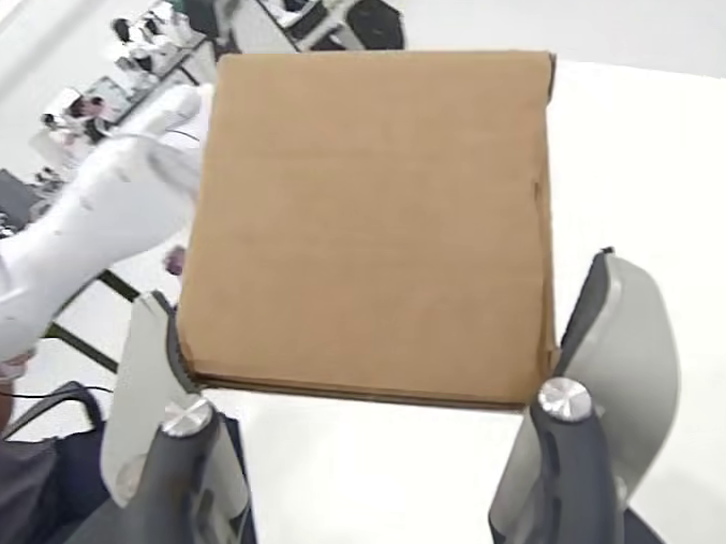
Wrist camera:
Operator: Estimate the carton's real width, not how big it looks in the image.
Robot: Roughly 0.080 m
